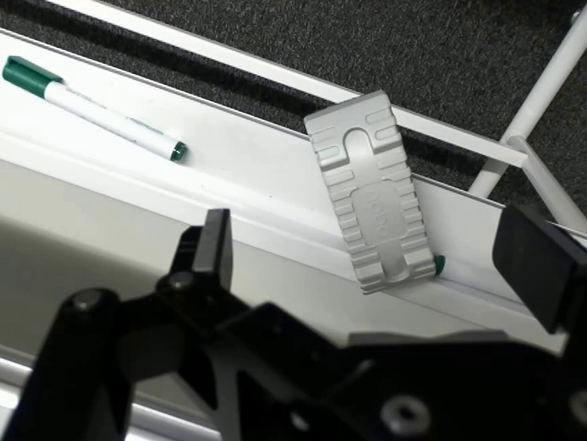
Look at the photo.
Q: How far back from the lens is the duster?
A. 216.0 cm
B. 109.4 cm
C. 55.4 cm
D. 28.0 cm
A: D
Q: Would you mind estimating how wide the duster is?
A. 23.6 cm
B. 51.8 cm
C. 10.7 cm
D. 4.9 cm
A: D
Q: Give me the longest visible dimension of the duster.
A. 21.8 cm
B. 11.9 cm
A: B
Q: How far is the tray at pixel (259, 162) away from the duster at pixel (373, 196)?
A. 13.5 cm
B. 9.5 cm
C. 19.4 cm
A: B
